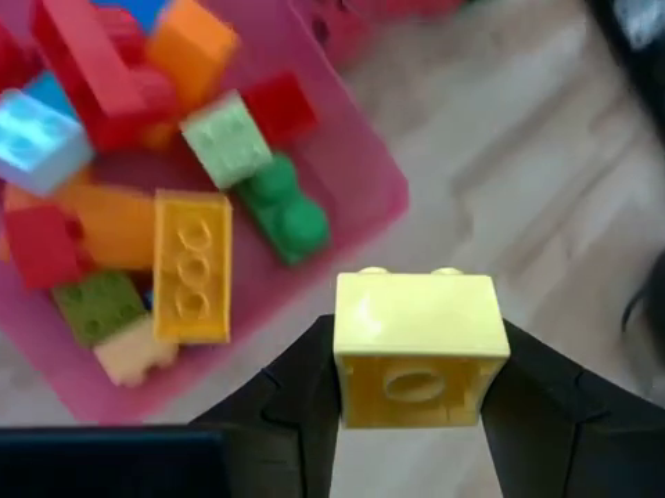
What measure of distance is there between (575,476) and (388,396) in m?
0.039

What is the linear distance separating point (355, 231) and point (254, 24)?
13.4 centimetres

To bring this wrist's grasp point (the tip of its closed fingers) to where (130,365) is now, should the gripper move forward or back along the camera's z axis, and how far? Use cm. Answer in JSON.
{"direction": "forward", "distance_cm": 10.2}

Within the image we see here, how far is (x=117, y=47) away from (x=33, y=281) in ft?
0.355

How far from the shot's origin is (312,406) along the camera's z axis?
68 mm

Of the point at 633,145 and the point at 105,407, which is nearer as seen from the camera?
the point at 105,407

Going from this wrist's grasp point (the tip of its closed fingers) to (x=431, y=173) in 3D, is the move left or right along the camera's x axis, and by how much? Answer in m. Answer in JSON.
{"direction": "right", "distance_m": 0.057}

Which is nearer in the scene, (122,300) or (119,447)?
(119,447)

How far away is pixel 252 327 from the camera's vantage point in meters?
0.270

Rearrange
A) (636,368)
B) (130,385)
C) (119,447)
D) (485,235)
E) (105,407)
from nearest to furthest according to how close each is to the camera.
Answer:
(119,447) < (105,407) < (130,385) < (485,235) < (636,368)

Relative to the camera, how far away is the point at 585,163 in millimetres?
408

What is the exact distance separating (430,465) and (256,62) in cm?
28.8

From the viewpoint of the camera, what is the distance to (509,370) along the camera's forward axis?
7.8 centimetres

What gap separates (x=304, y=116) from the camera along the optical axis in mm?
257

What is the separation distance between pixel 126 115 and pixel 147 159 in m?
0.063

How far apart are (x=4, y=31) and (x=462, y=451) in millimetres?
356

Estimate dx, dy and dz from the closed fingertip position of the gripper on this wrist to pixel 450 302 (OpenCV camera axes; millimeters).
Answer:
(4, -10, -23)

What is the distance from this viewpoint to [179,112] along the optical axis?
0.755 feet

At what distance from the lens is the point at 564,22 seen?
1.391ft

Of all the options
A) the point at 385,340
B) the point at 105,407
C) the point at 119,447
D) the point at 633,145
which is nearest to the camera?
the point at 119,447

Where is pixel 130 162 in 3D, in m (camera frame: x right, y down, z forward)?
(-0.110, -0.048, 0.256)

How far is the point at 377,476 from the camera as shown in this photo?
28.8 centimetres

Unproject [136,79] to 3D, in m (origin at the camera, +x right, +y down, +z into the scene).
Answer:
(-0.086, -0.075, 0.205)

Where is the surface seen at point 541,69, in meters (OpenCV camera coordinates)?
(0.193, -0.166, 0.401)

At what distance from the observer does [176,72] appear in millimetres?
221

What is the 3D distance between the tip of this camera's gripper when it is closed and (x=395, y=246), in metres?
0.210

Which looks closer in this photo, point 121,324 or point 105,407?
point 105,407
